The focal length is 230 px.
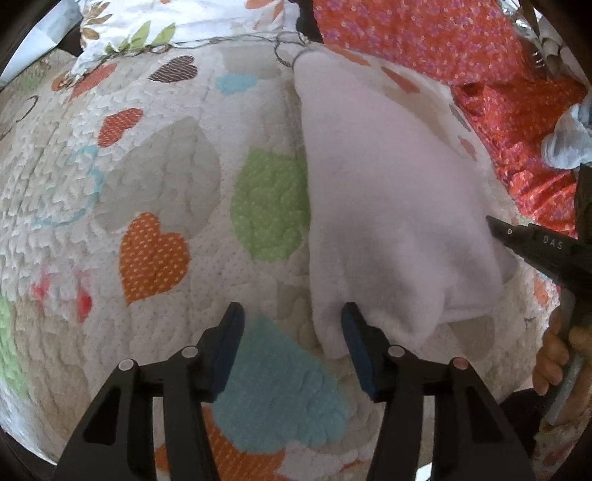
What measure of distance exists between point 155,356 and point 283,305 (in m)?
0.088

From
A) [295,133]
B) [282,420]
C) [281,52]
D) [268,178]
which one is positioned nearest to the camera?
[282,420]

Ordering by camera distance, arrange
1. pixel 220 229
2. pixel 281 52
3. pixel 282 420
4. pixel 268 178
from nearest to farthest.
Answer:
pixel 282 420
pixel 220 229
pixel 268 178
pixel 281 52

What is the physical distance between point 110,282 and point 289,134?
190mm

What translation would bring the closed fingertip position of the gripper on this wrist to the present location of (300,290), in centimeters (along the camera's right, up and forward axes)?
(0.5, 0.8, 1.2)

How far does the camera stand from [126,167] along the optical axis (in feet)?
0.489

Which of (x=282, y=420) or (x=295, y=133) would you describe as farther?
(x=295, y=133)

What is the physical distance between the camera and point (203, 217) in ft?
0.483

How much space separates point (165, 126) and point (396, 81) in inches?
15.59

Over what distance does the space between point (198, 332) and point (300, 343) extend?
6.2 cm

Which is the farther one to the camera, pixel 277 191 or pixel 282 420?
pixel 277 191

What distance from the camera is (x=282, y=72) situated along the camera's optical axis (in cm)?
23.3

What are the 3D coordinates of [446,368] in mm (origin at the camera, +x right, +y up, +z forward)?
(57, -45, 62)

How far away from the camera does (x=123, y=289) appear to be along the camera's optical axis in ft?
0.381

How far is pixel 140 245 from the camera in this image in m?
0.129

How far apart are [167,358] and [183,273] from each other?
5.5cm

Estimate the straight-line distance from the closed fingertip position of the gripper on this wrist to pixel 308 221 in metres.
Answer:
0.063

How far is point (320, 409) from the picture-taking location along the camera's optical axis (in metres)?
0.116

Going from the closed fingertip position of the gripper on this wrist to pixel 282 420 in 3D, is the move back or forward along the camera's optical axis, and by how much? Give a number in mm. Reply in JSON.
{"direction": "back", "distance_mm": 20}

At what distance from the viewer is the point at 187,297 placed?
0.126 metres

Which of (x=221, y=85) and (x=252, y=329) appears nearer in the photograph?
(x=252, y=329)

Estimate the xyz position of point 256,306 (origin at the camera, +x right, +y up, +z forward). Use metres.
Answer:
(-0.022, -0.035, 0.134)

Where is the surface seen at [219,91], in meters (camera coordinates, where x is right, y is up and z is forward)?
(-0.083, 0.175, 0.201)

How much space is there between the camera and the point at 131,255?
0.411 ft

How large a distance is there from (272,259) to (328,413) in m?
0.109

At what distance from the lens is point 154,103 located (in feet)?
0.595

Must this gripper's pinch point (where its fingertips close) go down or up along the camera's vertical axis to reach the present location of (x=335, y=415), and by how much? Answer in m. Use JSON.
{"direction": "down", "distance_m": 0.074}
